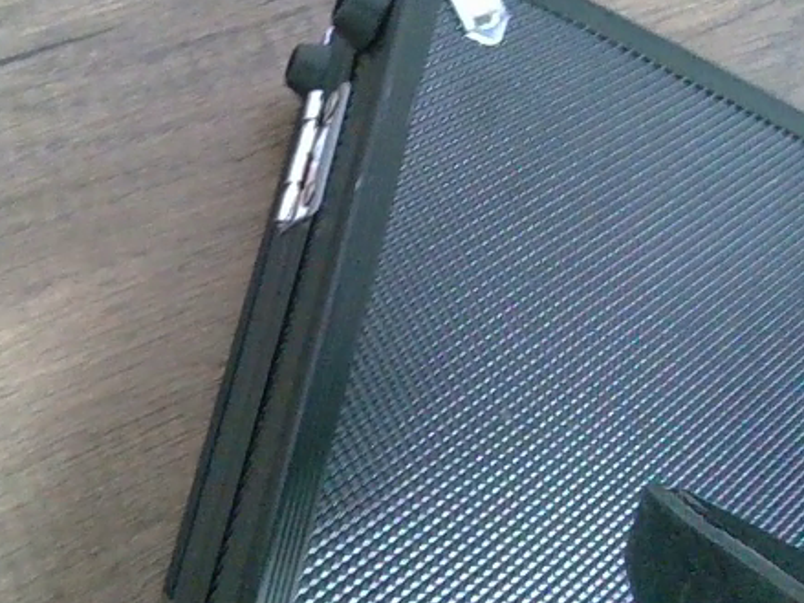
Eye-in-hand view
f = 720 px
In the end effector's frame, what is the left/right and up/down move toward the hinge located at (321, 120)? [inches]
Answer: 0.2 inches to the right and 1.4 inches up, roughly.
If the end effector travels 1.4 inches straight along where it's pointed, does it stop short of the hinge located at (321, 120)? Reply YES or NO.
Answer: YES.
